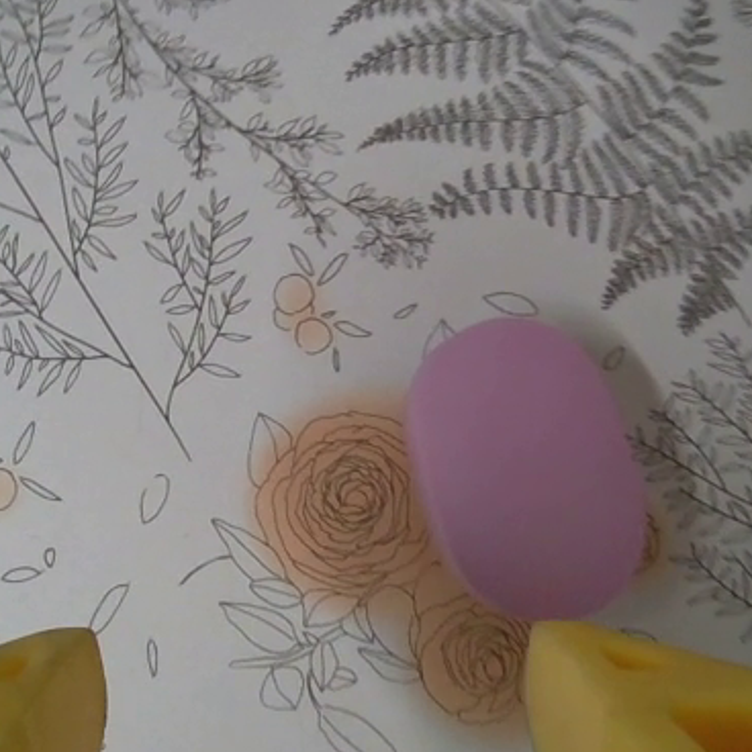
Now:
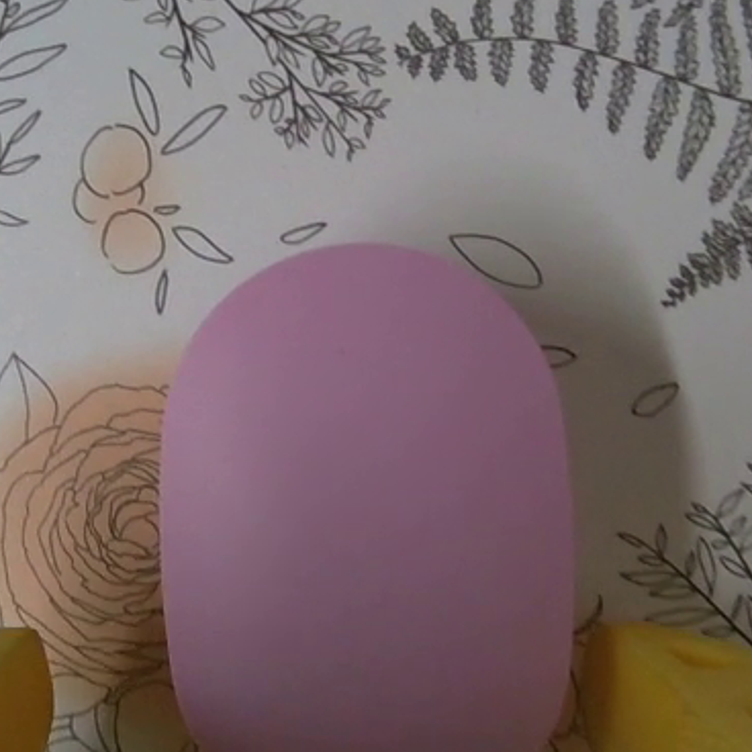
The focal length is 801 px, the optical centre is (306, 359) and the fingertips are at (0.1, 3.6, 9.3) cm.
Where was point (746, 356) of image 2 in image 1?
[653, 326]
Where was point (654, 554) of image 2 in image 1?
[639, 442]
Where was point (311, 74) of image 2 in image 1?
[388, 228]
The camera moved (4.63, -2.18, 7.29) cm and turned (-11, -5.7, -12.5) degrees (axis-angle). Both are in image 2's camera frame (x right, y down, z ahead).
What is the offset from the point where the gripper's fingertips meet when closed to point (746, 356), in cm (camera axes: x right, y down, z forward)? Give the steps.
Same point in image 1: (653, 326)
Lens distortion: small
With the camera's turn undone = (653, 326) rotated by (11, 5.7, 12.5) degrees = (775, 256)
Parallax in y = 256 − 356 = -100 px
Pixels from centre = 256 − 359 = -103 px
Depth = (focal length × move down − pixels from centre × move ahead) / parallax = (801 × (-2.18) − (-103) × 7.29) / (-100) = (-1746.18 − (-750.87)) / (-100) = -995.31 / (-100) = 10.0 cm
Right of the camera = (x − centre x) × depth / focal length = (746 − 306) × 10.0 / 801 = 5.5 cm
Down from the camera = (y − centre y) × depth / focal length = (356 − 359) × 10.0 / 801 = 0.0 cm
From the fingertips = (right, down, depth) − fingertips = (5.5, 0.0, 10.0) − (0.1, 3.6, 9.3) = (5.4, -3.6, 0.7) cm
Between the fingers? no
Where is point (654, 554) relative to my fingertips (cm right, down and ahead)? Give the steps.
Same point in image 1: (639, 442)
Lens distortion: small
With the camera's turn undone = (639, 442) rotated by (11, 5.7, 12.5) degrees = (722, 371)
Parallax in y = 371 − 554 = -183 px
Pixels from centre = 371 − 359 = 12 px
Depth = (focal length × move down − pixels from centre × move ahead) / parallax = (801 × (-2.18) − 12 × 7.29) / (-183) = (-1746.18 − 87.48) / (-183) = -1833.66 / (-183) = 10.0 cm
Right of the camera = (x − centre x) × depth / focal length = (654 − 306) × 10.0 / 801 = 4.3 cm
Down from the camera = (y − centre y) × depth / focal length = (554 − 359) × 10.0 / 801 = 2.4 cm
From the fingertips = (right, down, depth) − fingertips = (4.3, 2.4, 10.0) − (0.1, 3.6, 9.3) = (4.2, -1.2, 0.7) cm
Between the fingers? maybe
